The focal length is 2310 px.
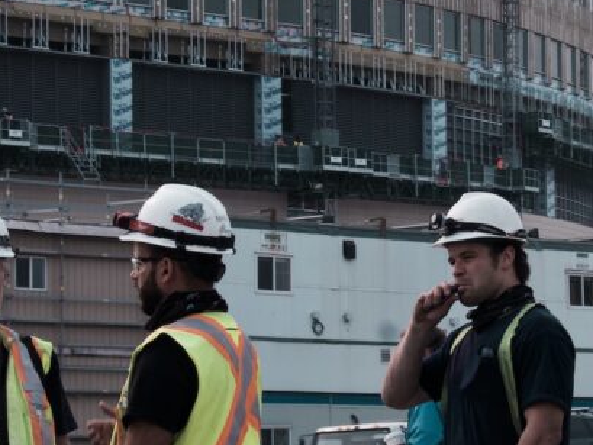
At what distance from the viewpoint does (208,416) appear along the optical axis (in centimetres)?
577

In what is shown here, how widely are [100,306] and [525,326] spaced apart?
41.6m

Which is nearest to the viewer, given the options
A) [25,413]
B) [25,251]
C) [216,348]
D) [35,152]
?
[216,348]

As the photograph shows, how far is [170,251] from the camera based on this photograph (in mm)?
6046

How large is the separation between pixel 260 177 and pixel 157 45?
17.2 feet

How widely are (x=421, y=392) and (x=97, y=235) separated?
135 ft

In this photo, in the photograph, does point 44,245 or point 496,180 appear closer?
point 44,245

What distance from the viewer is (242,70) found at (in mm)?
70853

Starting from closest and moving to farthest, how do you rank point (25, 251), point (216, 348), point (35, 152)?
point (216, 348) < point (25, 251) < point (35, 152)

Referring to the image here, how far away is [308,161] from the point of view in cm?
7114

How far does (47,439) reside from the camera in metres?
7.24

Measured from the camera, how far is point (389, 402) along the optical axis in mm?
7076

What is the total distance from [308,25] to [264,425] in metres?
26.3

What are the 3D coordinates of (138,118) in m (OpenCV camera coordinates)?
(-4.70, -3.11, 69.21)

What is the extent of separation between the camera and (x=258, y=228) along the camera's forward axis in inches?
1930

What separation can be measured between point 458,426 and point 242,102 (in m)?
64.7

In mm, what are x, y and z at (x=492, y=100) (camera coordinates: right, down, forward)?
(6673, -4156, 78609)

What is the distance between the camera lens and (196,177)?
228 ft

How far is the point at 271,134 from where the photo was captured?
71505 mm

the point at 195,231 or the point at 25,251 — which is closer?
the point at 195,231

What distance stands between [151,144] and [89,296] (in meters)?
20.6

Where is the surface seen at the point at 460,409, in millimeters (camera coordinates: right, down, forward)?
(472, 539, 6643)

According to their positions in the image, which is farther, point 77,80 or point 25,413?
point 77,80
